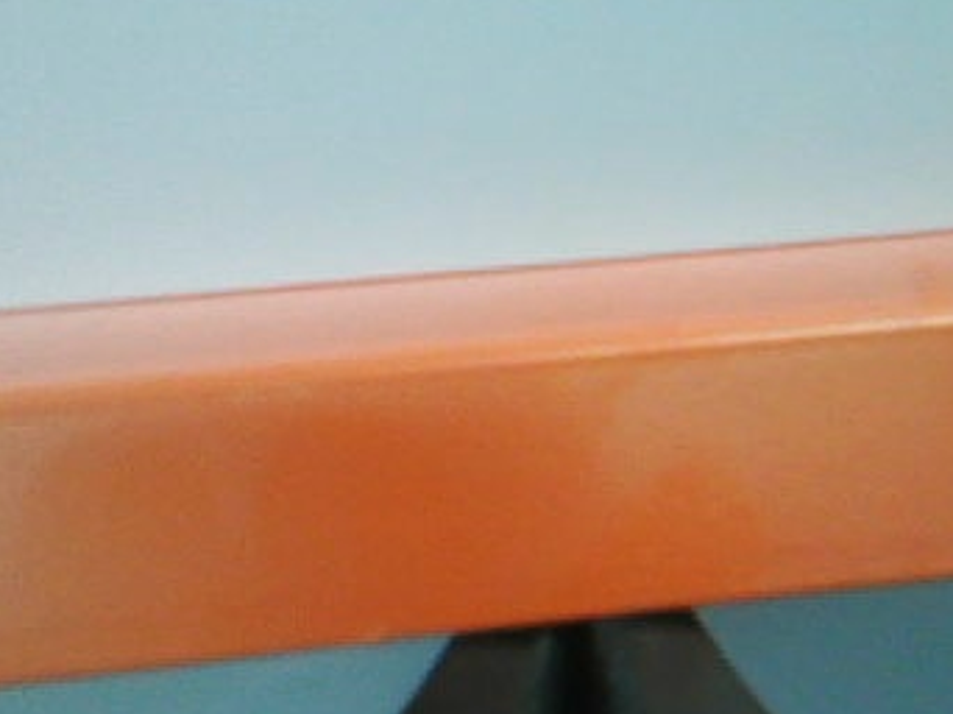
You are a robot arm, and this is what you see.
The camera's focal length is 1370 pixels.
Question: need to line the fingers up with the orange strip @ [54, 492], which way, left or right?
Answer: Left

